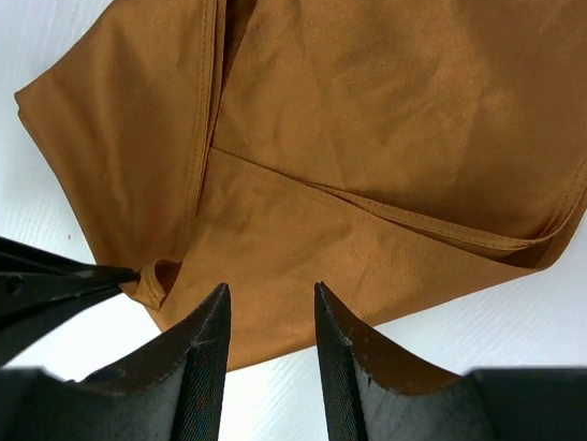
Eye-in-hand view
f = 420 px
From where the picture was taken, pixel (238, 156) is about 255 mm away.
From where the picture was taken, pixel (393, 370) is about 70 mm away.
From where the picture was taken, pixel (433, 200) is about 236 mm away.
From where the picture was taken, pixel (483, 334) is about 256 mm away.
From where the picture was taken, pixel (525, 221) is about 227 mm away.
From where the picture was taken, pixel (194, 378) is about 80 mm away.
